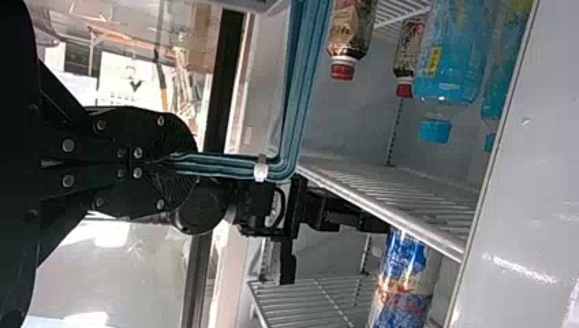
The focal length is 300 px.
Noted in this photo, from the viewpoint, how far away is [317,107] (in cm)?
66.6

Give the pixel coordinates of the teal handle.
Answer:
(297, 103)

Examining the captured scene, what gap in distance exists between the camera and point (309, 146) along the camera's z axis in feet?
2.216
